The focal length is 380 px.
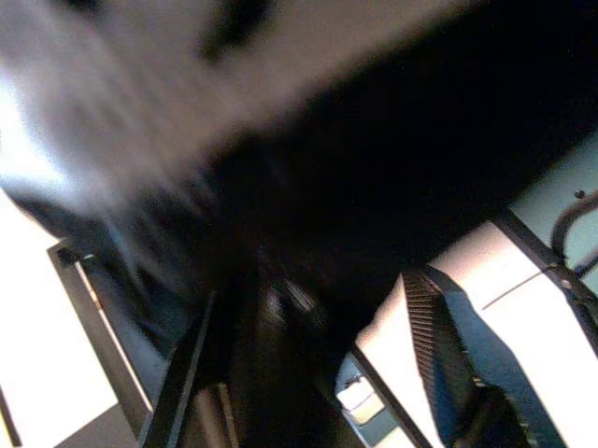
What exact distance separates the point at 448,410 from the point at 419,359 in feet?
0.05

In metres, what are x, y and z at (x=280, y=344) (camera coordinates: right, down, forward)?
(-0.004, 0.029, 0.088)

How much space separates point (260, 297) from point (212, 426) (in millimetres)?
26

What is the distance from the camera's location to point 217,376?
7.0cm

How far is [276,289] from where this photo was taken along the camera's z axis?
8.9 cm

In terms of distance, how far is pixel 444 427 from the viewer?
78 millimetres

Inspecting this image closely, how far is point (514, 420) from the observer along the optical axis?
60 millimetres

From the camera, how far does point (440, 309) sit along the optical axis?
0.08 meters

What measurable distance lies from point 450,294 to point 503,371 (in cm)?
1.6

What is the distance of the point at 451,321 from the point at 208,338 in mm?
48

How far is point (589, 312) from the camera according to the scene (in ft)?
1.46

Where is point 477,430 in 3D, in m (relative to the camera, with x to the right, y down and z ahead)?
(0.032, 0.038, 0.068)

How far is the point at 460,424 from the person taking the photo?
0.232ft

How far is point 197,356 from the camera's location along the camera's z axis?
2.70 inches

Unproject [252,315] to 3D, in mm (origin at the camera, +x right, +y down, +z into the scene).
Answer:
(-10, 21, 81)

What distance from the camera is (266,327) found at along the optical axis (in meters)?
0.08

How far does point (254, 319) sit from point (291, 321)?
14mm
